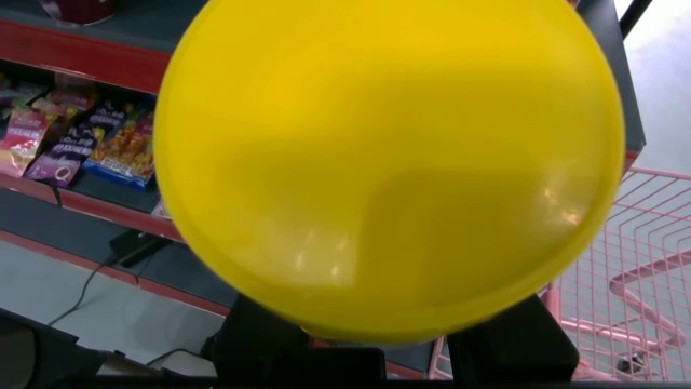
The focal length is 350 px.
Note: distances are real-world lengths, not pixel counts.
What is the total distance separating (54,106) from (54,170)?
200 millimetres

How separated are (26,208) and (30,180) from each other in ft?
1.832

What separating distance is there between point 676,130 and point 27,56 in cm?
222.0

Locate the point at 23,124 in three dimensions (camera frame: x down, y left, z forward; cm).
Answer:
(-16.6, 74.5, 81.9)

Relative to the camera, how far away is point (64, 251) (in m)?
1.095

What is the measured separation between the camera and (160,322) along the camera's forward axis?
1088mm

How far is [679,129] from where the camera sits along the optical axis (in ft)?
5.214

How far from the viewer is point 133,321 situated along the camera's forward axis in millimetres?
1094

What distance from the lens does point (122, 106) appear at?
0.856 m

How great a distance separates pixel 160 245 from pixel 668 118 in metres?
2.212

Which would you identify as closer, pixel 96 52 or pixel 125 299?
pixel 96 52

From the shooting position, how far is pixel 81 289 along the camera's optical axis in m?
1.143

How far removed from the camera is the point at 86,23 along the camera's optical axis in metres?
0.345

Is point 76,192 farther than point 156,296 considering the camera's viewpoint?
No

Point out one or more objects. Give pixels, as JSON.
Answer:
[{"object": "pink wire cart", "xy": [648, 269]}]

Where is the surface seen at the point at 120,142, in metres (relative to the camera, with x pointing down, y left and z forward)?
(-0.119, 0.494, 0.780)

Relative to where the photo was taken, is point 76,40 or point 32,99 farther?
point 32,99

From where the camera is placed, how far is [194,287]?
3.460ft
